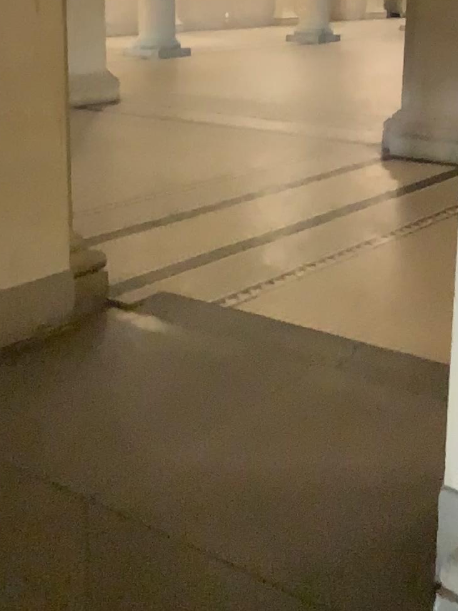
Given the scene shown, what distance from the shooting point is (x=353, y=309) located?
3.84 m

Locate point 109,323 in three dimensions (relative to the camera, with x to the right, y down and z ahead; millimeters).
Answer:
(-442, 64, 3731)

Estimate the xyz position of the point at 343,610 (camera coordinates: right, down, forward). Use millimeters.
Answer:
(233, 611, 2127)

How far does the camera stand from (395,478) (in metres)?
2.64

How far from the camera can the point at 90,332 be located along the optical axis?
3.64m

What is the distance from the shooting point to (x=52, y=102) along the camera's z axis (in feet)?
10.9

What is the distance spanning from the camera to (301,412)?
3014mm

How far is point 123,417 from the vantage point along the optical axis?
2.98 metres

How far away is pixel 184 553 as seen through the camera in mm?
2314

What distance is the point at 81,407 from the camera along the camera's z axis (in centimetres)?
304

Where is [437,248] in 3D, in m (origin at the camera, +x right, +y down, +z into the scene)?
(0.94, -0.26, 4.53)

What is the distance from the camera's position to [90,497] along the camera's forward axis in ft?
8.31
